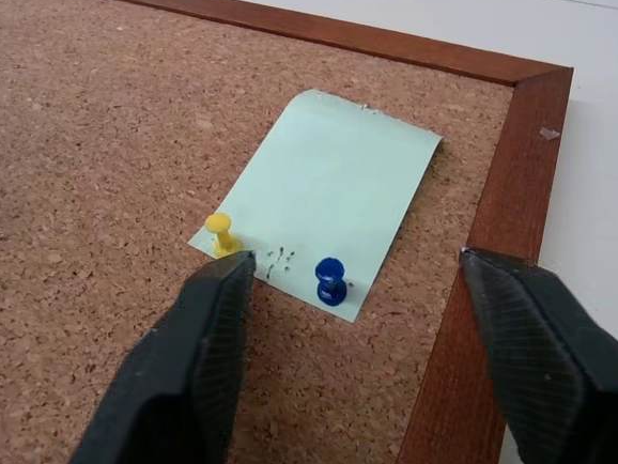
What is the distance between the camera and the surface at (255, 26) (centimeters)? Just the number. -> 18.3
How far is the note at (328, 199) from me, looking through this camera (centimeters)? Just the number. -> 12.3
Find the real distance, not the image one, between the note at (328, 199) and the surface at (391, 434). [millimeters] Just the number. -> 64
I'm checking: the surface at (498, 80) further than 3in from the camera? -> Yes.
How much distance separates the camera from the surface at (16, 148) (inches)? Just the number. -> 5.7
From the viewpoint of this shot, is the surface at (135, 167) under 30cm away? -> Yes.
